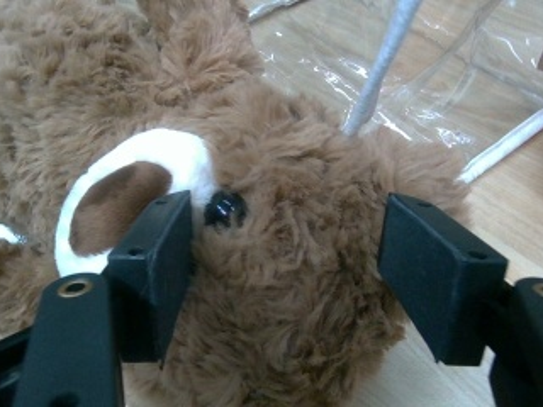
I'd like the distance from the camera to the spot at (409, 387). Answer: Maybe 6.8 inches.
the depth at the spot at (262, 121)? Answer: Approximately 4.5 inches.
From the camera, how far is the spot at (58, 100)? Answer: It's roughly 6.1 inches from the lens.
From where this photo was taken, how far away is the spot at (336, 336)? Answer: Its depth is about 4.5 inches.
